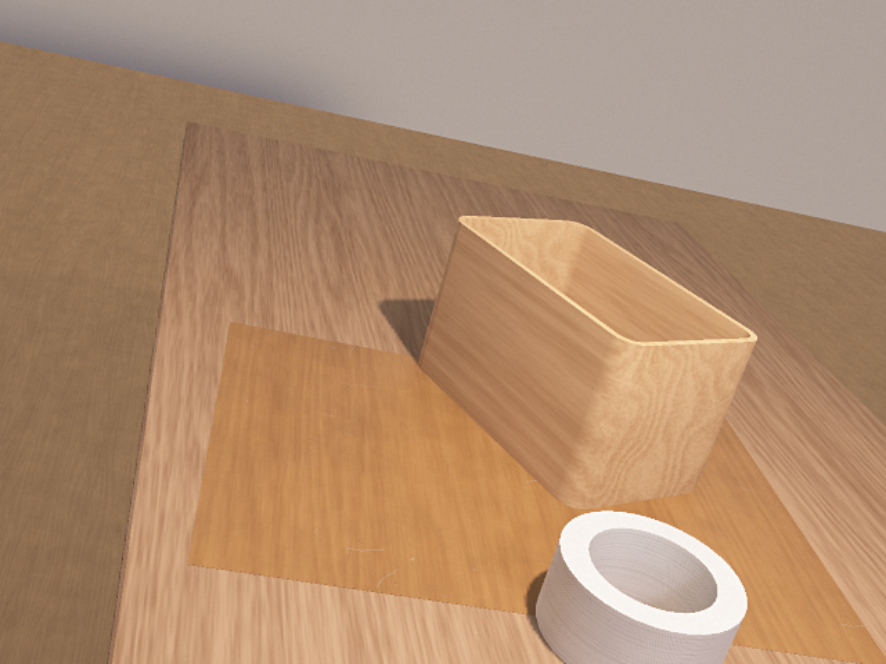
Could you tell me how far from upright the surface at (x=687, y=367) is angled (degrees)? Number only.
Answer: 0
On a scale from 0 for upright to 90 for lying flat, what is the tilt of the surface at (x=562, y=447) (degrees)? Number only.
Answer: 0
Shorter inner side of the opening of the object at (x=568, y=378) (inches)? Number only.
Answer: 5.0
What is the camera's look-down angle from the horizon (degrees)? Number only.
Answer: 23
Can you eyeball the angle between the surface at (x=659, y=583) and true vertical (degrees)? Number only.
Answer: 0
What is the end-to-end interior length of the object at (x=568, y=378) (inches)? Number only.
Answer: 8.1
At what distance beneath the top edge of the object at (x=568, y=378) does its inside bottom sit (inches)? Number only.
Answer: 4.8
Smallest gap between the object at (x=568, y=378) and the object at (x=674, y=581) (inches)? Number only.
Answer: 2.9
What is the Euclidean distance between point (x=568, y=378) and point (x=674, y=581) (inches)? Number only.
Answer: 6.2
